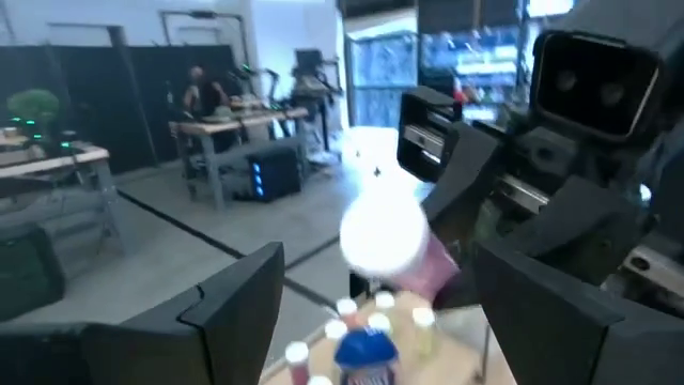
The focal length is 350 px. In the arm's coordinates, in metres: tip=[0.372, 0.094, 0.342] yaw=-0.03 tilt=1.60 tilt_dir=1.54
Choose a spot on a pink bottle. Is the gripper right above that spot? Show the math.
Pink bottle: pixel (401, 251)
Spot straight below the gripper: (377, 256)
Error right in the picture ≈ 0.007 m
Error up in the picture ≈ -0.006 m
Picture right, in the arm's axes = (cos(yaw), sin(yaw)) = (cos(-0.03), sin(-0.03)) = (1.000, -0.030)
Picture up, in the arm's axes = (-sin(yaw), cos(yaw)) = (0.030, 1.000)
Move = error right × picture right + error up × picture up = 0.007 × (1.000, -0.030) + (-0.006) × (0.030, 1.000) = (0.007, -0.006) m
New position = tip + move = (0.372, 0.094) + (0.007, -0.006) = (0.379, 0.088) m
Distance to move = √(0.007² + (-0.006)²) = 0.009 m
Lined up (within 0.02 m)? 0.009 < 0.02, so yes
